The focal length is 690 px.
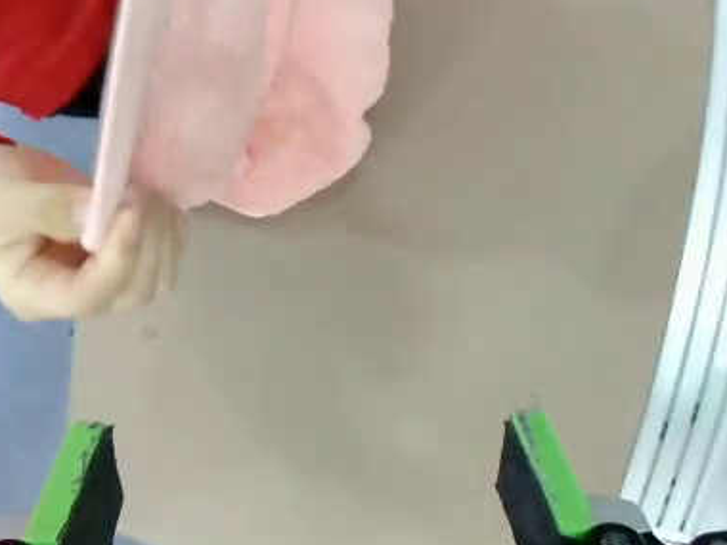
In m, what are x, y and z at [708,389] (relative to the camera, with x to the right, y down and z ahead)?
(0.383, 0.131, 0.699)

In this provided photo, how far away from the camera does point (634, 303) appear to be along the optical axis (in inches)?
22.81

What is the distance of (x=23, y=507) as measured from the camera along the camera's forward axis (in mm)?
1977

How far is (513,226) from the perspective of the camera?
0.603 metres

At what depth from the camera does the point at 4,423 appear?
6.412 ft

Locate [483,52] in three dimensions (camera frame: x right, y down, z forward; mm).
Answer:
(109, -195, 594)

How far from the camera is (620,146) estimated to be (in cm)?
57.0

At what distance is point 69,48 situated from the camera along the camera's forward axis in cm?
67.7

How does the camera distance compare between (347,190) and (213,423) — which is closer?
(347,190)

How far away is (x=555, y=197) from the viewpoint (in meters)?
0.590

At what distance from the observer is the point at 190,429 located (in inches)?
28.14

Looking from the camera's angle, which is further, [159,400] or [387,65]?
[159,400]

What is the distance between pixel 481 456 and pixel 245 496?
0.254m

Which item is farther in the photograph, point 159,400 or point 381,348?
point 159,400

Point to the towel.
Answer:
(257,20)

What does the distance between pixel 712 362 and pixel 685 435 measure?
87 mm

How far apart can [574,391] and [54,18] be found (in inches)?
24.86

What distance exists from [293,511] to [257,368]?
15.7cm
